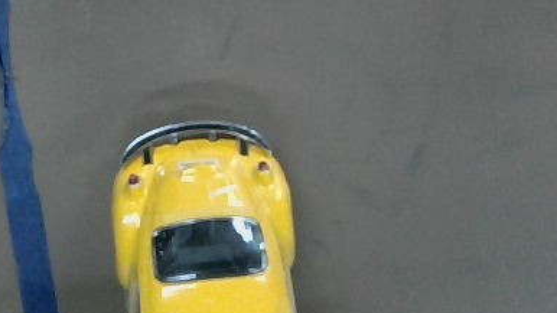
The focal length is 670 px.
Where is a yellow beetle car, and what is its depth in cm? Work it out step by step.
Location: (202, 194)
Edge pixels: (129, 301), (291, 288)
Span in pixels = sqrt((291 - 129)^2 + (301 - 288)^2) = 163 px
Actual span ≈ 4.1 cm
Depth = focal length * actual span / span in pixels = 670 * 4.1 / 163 = 16.9 cm
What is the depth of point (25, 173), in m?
0.193
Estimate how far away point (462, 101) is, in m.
0.194
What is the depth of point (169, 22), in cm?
18.9
